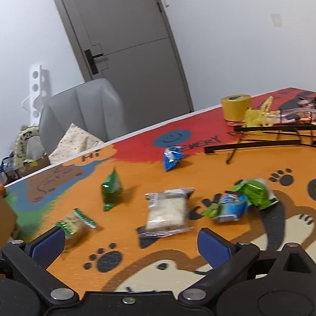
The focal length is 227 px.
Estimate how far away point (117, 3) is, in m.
1.539
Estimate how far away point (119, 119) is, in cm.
103.6
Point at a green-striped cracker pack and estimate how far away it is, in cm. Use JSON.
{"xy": [76, 225], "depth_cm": 32.2}
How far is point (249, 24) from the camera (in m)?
0.729
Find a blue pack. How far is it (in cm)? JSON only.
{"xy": [172, 156], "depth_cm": 40.0}
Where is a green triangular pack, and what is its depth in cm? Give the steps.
Location: (112, 189)
Edges: (101, 191), (122, 188)
Span in pixels = sqrt((122 - 101)^2 + (191 - 188)^2) = 21 px
Real span ≈ 3.5 cm
Distance from the camera = focal length * real span / span in pixels = 227 * 3.5 / 21 = 37.8 cm
